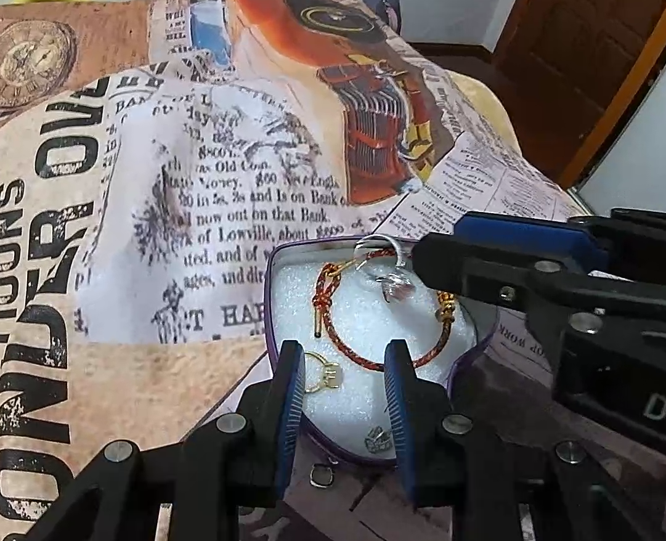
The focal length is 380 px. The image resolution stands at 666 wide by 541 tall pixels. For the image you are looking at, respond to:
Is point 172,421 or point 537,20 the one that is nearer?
point 172,421

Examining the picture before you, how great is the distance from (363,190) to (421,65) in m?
0.248

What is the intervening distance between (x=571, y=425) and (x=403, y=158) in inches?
8.16

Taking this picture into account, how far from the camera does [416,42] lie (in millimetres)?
1582

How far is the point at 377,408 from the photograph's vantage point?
0.433ft

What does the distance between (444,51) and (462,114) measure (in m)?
1.762

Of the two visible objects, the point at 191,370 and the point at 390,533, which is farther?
the point at 191,370

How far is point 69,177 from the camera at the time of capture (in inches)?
6.57

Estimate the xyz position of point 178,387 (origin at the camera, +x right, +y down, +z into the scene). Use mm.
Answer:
(-66, 50, 148)

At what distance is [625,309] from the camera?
6.2 cm

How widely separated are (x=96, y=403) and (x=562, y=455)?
159 millimetres

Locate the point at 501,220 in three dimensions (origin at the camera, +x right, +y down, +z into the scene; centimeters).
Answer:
(6.0, -1.8, 12.4)

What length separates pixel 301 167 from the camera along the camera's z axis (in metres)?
0.212

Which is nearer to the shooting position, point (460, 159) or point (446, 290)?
point (446, 290)

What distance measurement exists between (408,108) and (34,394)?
0.320 metres

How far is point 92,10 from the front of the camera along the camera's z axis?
16.30 inches

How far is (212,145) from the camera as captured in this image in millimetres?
201

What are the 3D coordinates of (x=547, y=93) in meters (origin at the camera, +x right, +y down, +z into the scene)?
(1.063, -0.874, 1.518)

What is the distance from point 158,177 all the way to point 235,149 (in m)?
0.052

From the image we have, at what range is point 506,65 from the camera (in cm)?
166.7

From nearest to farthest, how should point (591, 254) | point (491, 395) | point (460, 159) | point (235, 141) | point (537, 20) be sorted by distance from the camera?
point (591, 254), point (491, 395), point (235, 141), point (460, 159), point (537, 20)

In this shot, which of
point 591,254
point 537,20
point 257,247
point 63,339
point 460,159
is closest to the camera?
point 591,254

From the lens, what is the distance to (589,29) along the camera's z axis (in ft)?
3.777
